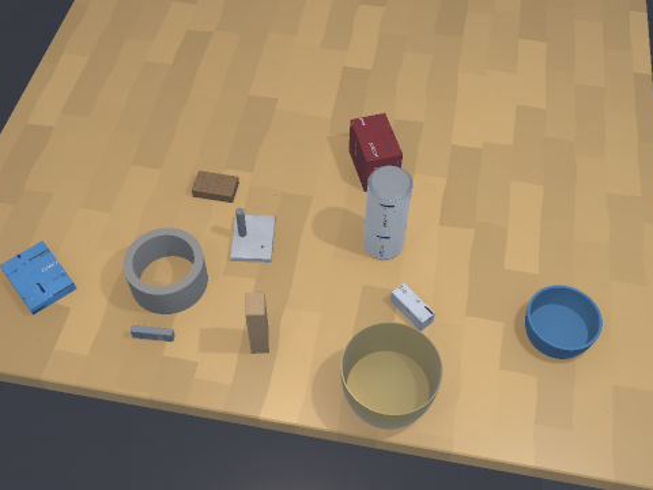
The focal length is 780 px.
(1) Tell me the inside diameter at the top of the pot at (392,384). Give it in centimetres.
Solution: 11.0 cm
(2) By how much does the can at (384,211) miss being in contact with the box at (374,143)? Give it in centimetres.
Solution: 6.4 cm
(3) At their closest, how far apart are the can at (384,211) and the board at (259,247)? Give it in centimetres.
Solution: 11.8 cm
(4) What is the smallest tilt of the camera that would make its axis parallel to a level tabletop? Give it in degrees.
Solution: 56 deg
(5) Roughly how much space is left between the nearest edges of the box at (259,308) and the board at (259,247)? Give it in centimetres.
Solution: 10.1 cm
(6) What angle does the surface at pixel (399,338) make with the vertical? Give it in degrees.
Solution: 6 deg
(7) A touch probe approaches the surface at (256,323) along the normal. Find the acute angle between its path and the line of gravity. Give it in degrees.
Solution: 90 deg
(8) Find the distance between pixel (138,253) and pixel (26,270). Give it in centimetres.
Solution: 14.8 cm
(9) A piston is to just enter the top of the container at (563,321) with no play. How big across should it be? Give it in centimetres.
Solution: 8.1 cm
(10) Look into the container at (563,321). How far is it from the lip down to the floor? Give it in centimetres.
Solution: 3.2 cm
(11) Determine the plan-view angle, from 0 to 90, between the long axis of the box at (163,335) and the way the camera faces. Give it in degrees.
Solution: 85 deg
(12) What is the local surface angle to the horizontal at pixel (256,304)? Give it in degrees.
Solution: 1 deg
